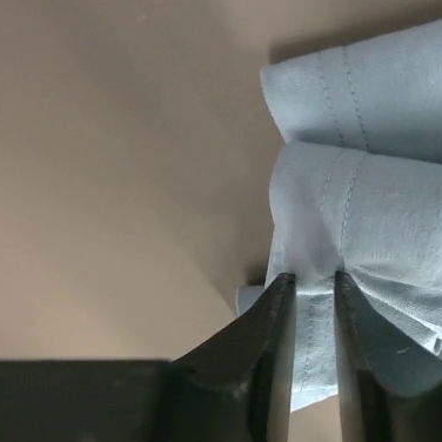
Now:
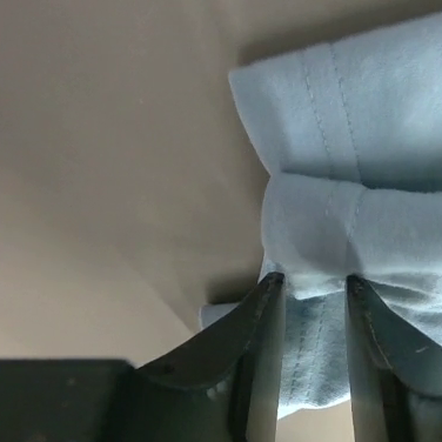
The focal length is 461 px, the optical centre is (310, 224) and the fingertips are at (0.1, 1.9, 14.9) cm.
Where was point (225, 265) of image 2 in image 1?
[259, 247]
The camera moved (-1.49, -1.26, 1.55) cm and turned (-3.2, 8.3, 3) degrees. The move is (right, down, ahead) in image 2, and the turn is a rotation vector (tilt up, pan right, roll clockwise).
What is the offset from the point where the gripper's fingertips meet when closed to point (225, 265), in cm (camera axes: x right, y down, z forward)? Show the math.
Match in image 1: (259, 247)
Lens distortion: small
Corrected for the turn = (259, 247) rotated by (3.2, -8.3, -3) degrees = (191, 226)
Parallax in y = 226 - 265 = -39 px
Pixels from centre = 226 - 224 = 2 px
Depth = (focal length · move down - pixels from centre · move ahead) / parallax = (461 · (-1.26) - 2 · 1.55) / (-39) = (-580.86 - 3.1) / (-39) = -583.96 / (-39) = 15.0 cm
Right of the camera = (x - centre x) · depth / focal length = (225 - 310) · 15.0 / 461 = -2.8 cm
Down from the camera = (y - centre y) · depth / focal length = (265 - 224) · 15.0 / 461 = 1.3 cm
From the fingertips = (right, down, depth) - fingertips = (-2.8, 1.3, 15.0) - (0.1, 1.9, 14.9) = (-2.9, -0.6, 0.1) cm
Would the fingertips close on that exact spot? maybe
